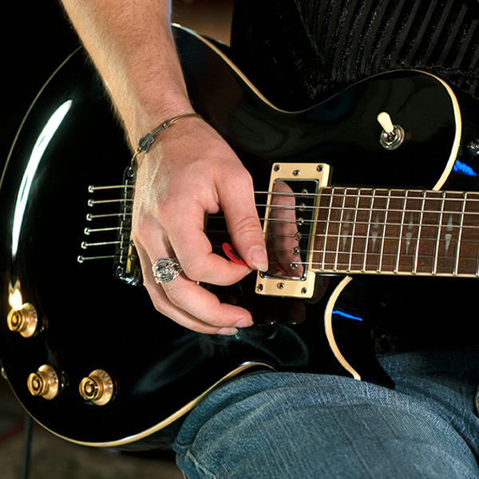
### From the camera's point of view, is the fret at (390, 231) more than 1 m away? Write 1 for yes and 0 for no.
0

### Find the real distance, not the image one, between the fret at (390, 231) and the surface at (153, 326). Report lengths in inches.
7.8 in

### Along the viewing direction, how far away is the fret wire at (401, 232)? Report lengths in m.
0.550 m

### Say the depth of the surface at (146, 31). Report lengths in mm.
648 mm

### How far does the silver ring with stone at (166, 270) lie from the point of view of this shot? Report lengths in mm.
574 mm

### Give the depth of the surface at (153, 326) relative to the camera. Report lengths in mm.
637 mm

